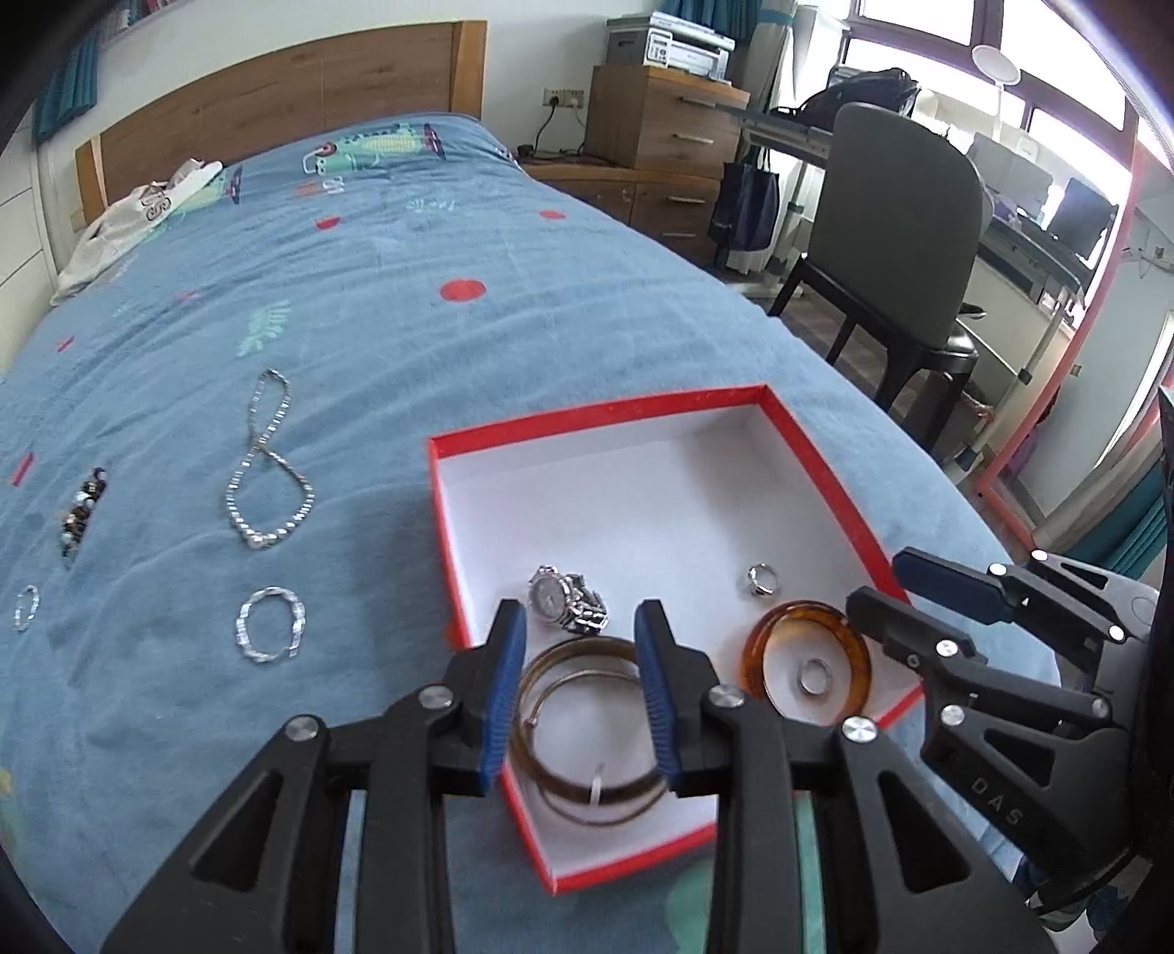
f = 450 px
Measured end to end, the silver watch is approximately 0.039 m.
The red-rimmed box and the silver watch differ in depth, and the closer of them is the silver watch.
Along the camera's viewing axis, the blue bedspread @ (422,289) is 0.382 m out.
The silver watch has a width of 0.026 m.
